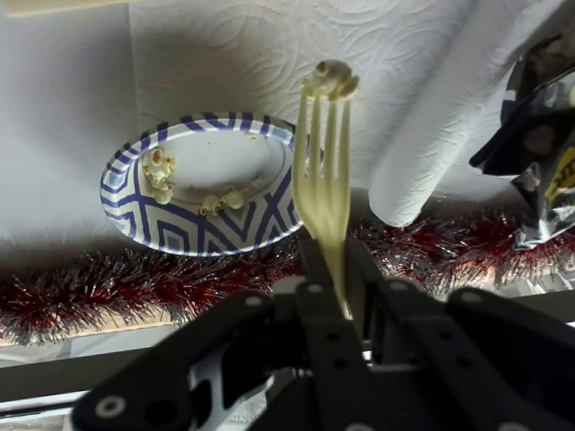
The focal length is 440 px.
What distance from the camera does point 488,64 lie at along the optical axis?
25.0 cm

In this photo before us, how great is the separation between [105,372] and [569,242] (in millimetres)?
543

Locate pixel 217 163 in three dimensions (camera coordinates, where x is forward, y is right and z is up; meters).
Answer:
(0.311, -0.051, 0.037)

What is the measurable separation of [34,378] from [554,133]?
60.1 cm

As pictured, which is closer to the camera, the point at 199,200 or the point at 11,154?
the point at 11,154

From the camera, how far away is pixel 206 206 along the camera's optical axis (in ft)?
1.083

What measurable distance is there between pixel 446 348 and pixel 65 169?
0.276m

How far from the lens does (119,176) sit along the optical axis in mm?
252

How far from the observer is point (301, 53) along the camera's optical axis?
0.798 feet

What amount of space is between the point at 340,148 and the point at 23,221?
0.919 ft

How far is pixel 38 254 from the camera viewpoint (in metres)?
0.371

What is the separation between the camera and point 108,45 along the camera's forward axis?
21.9 cm

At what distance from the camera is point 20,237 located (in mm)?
349

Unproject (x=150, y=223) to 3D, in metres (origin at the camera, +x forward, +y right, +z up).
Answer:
(0.313, -0.100, -0.006)

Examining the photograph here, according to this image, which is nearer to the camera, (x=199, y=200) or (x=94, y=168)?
(x=94, y=168)

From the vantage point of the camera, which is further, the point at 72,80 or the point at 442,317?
the point at 72,80

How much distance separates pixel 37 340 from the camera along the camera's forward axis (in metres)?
0.394

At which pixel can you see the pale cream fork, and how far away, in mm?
(322, 185), 170 mm
